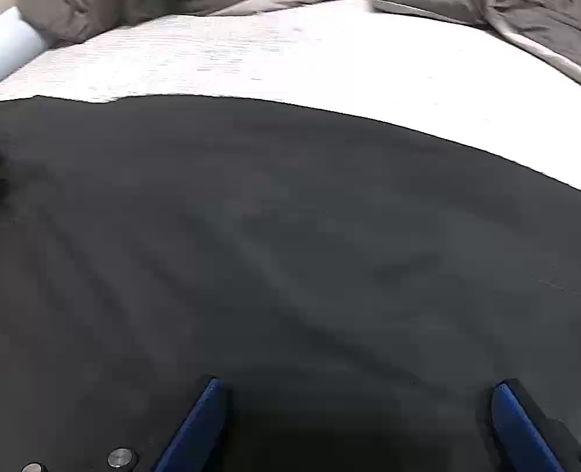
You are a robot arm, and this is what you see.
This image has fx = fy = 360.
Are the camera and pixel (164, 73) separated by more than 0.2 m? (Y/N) Y
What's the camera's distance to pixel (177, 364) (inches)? Somewhere near 4.8 in.
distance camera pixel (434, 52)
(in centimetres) Maybe 36.2 cm.
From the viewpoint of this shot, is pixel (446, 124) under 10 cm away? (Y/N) N
